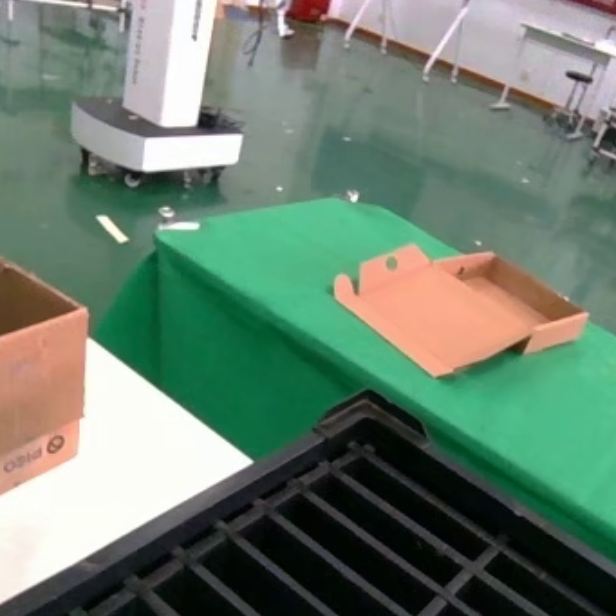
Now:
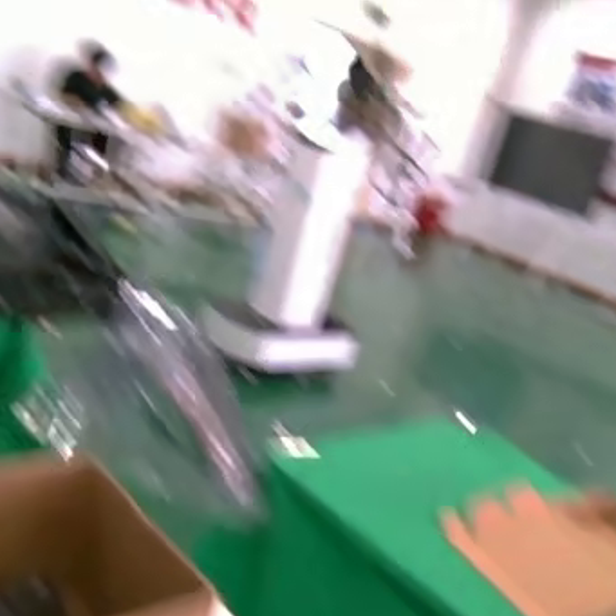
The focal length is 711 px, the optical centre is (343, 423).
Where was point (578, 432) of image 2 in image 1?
[474, 223]
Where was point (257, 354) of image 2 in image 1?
[133, 156]
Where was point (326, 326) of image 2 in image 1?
[206, 123]
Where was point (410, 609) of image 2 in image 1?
[305, 364]
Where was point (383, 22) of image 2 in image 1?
out of view
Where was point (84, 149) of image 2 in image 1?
out of view
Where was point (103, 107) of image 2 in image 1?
out of view
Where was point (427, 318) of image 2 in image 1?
[316, 114]
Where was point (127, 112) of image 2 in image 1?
out of view
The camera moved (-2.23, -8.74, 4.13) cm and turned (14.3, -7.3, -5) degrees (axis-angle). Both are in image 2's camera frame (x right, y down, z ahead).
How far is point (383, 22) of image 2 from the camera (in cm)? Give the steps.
In image 1: out of view, so can't triangulate
Depth by eye ≈ 762.0 cm
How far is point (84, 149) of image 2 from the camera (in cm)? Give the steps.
In image 1: out of view, so can't triangulate
Depth by eye ≈ 567.0 cm
